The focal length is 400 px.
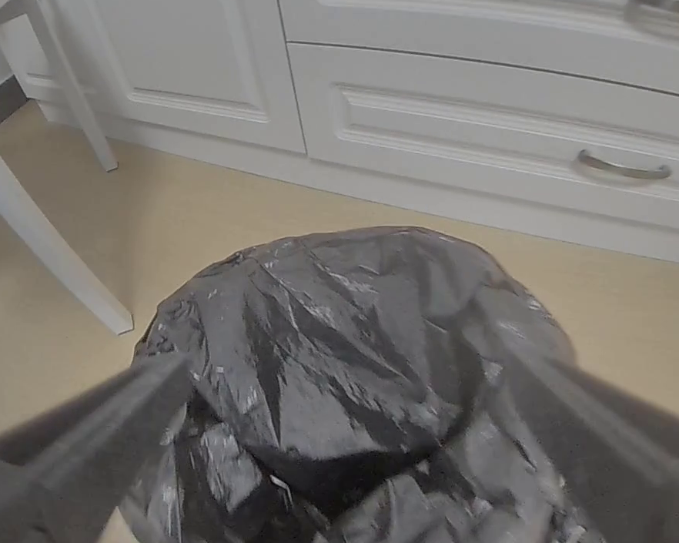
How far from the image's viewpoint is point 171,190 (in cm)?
65.6

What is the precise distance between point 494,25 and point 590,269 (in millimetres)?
354

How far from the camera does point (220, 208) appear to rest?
0.62 meters

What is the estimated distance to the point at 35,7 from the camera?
0.41m

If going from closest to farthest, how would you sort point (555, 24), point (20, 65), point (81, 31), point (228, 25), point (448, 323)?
point (448, 323) < point (555, 24) < point (228, 25) < point (81, 31) < point (20, 65)

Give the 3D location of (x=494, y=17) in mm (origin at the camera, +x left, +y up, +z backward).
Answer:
(-145, 221, -296)

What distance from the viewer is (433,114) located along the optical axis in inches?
16.43

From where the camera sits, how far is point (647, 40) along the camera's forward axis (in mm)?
255

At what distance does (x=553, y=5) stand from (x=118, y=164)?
77.5 cm

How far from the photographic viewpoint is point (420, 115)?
42.3 cm

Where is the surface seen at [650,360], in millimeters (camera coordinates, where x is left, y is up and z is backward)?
(-368, -128, -420)

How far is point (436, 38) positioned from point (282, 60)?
189mm

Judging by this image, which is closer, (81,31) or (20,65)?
(81,31)

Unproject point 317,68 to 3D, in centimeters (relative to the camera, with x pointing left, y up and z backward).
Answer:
(2.6, 23.1, -41.7)

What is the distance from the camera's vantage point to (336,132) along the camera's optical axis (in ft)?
1.62

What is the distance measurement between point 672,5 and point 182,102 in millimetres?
636

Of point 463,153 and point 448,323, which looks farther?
point 463,153

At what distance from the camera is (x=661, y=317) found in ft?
1.45

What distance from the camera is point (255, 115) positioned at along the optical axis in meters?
0.52

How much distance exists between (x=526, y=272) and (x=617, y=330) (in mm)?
139

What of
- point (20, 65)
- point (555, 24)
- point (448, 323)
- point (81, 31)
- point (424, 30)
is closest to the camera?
point (448, 323)

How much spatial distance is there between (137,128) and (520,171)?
67.4 cm

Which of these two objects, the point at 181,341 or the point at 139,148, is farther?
the point at 139,148
